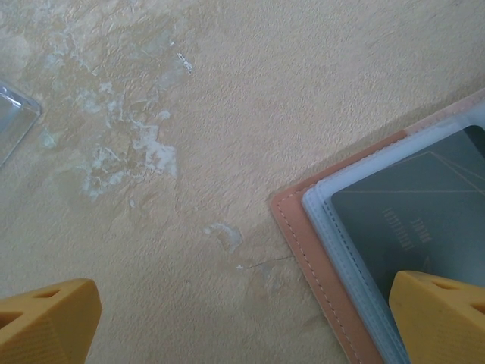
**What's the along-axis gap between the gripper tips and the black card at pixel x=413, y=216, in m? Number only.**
0.014

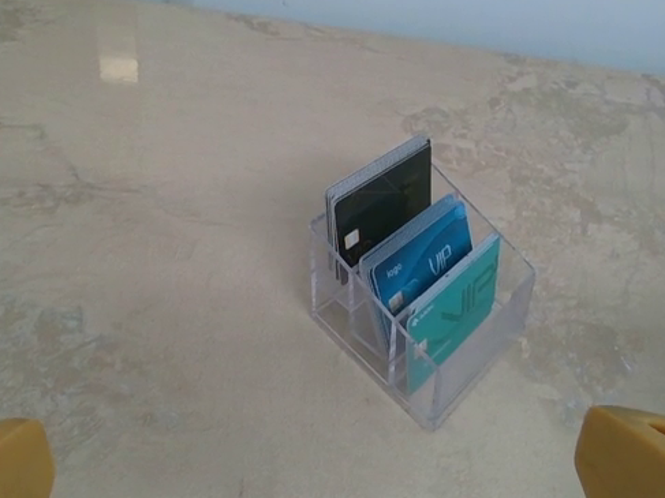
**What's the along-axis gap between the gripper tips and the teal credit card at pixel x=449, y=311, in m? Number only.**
0.181

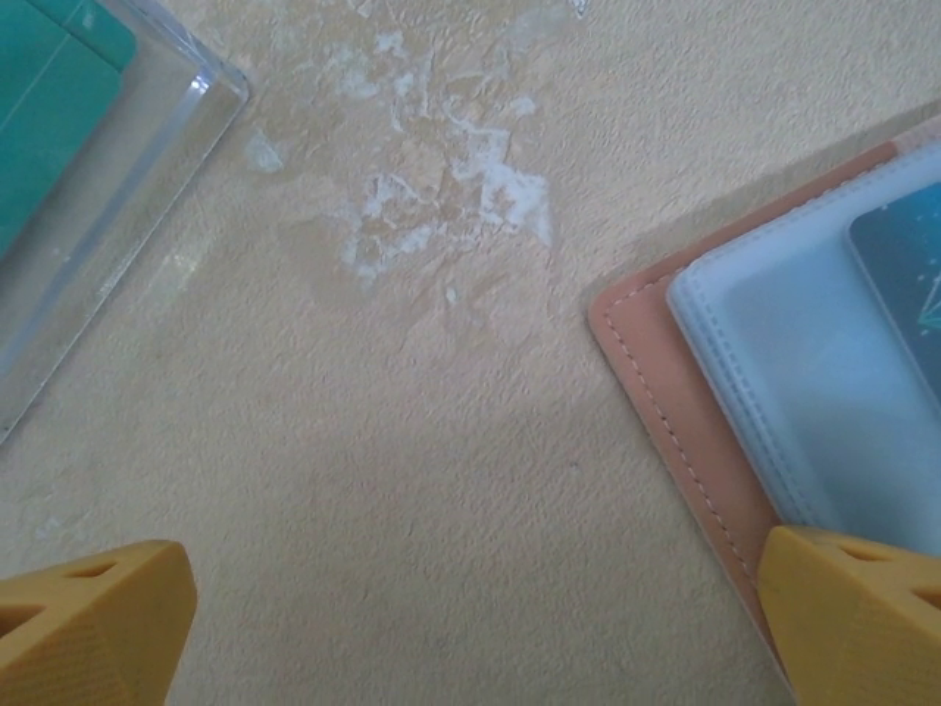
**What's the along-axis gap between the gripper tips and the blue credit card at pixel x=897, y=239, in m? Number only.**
0.019

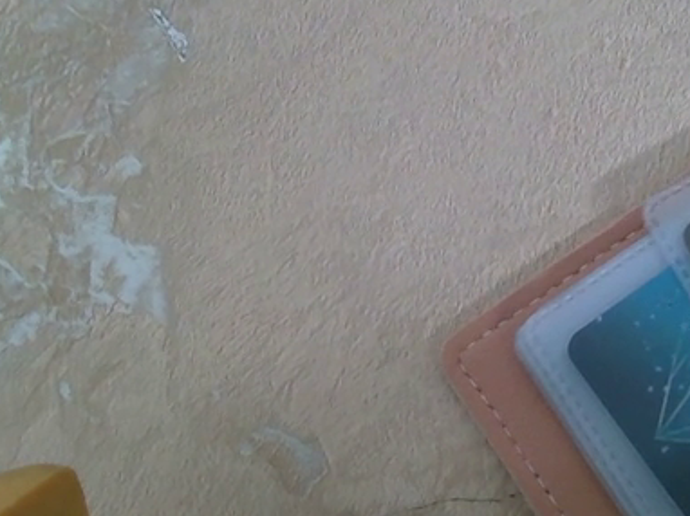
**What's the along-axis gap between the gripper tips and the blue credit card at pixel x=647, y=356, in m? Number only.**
0.015

